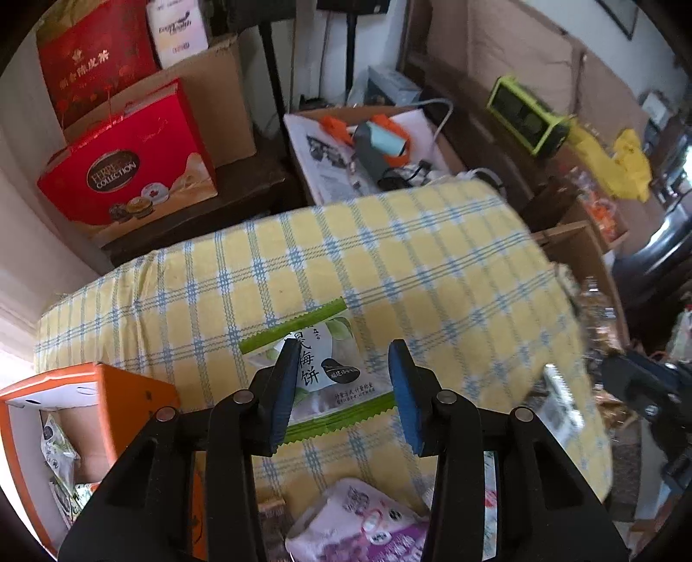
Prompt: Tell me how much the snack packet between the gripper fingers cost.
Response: I can't tell what the packet cost from the photo.

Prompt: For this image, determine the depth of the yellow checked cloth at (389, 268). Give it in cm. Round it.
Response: about 20 centimeters

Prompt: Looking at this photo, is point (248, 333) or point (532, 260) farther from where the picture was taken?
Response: point (532, 260)

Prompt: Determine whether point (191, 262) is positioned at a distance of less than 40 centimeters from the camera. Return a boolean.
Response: true

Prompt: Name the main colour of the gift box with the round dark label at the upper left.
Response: Red

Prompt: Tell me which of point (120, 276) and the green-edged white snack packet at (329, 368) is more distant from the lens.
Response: point (120, 276)

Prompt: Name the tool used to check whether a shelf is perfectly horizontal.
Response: A spirit level

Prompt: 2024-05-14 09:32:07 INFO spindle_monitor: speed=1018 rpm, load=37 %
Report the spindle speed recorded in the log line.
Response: The recorded spindle speed is 1018 rpm.

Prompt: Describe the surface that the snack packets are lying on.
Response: A table covered with a checked cloth

